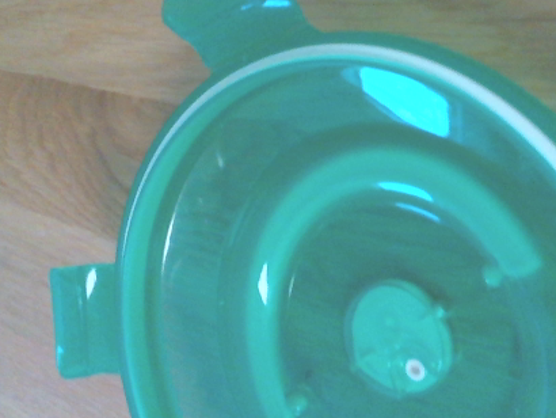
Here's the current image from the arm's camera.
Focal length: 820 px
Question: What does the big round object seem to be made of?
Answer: It seems to be made of shiny, see-through plastic.

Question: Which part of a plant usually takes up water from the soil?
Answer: The roots usually take up water from the soil.

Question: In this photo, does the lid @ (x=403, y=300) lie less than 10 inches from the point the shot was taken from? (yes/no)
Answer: Yes

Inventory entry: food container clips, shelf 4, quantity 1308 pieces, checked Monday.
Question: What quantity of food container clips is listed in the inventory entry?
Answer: The entry lists 1308 pieces.

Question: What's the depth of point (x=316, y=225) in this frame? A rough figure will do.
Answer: 9 inches, roughly.

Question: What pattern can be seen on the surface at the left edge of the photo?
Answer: Wood grain

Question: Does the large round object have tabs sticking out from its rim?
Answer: Yes, it does.

